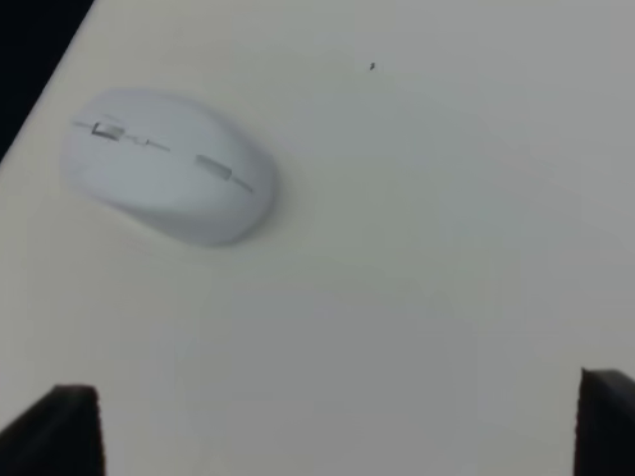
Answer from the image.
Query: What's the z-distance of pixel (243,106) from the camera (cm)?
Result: roughly 37.1 centimetres
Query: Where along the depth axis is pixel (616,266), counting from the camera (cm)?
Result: roughly 36.2 centimetres
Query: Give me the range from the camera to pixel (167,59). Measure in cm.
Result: roughly 37.5 centimetres
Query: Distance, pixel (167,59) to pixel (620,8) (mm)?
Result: roughly 236 millimetres
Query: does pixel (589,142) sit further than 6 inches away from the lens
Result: yes
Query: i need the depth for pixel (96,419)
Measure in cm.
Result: roughly 12.0 centimetres
